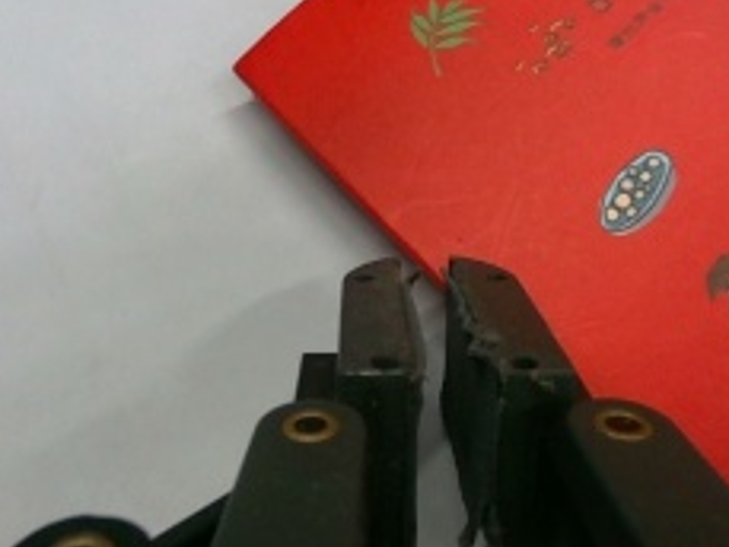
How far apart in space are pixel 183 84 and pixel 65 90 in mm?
23

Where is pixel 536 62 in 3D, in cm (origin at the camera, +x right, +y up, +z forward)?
(2.7, 3.4, 10.9)

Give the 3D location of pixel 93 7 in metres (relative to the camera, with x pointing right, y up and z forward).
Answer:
(-0.058, 0.057, 0.148)

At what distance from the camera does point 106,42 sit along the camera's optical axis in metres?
0.144

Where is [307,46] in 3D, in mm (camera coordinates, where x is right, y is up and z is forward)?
(-10, 39, 117)

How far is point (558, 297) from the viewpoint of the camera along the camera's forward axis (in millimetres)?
99

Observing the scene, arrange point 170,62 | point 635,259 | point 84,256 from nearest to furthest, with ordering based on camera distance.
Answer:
point 635,259 < point 84,256 < point 170,62

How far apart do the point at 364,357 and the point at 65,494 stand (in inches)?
2.19

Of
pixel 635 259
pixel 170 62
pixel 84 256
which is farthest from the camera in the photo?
pixel 170 62

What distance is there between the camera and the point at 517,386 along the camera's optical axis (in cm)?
7.2

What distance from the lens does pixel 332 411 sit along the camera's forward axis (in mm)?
70

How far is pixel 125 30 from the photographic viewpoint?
0.477ft

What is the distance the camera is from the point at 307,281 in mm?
120

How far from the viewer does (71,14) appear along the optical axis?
0.147m

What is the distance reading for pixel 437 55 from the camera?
0.112 metres

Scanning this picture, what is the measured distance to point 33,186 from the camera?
126mm

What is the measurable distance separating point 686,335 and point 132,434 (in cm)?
8.3

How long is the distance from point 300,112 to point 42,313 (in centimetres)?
5.4

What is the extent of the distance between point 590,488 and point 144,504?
67 millimetres

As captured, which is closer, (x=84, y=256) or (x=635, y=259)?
(x=635, y=259)

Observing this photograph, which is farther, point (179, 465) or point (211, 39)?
point (211, 39)

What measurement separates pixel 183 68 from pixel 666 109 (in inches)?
3.65

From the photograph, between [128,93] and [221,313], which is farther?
[128,93]
